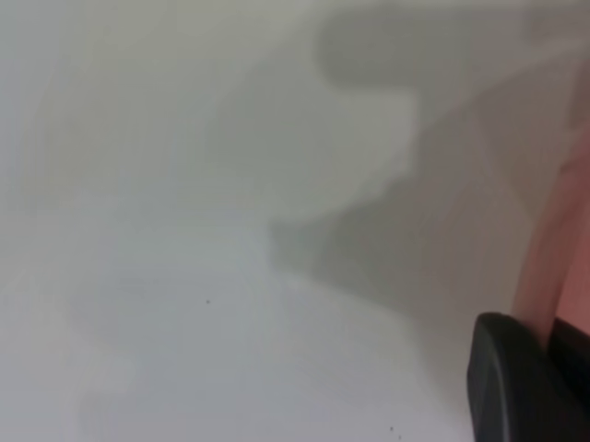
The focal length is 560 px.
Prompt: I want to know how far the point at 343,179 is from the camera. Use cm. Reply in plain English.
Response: About 22.6 centimetres from the camera.

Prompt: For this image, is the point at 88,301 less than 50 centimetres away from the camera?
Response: yes

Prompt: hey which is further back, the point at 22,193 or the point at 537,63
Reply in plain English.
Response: the point at 22,193

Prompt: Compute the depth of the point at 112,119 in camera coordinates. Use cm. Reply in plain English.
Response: About 23.9 centimetres.

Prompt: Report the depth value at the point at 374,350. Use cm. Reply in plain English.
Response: Maybe 24.6 centimetres.

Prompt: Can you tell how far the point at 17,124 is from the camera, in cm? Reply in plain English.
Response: About 24.9 centimetres from the camera.

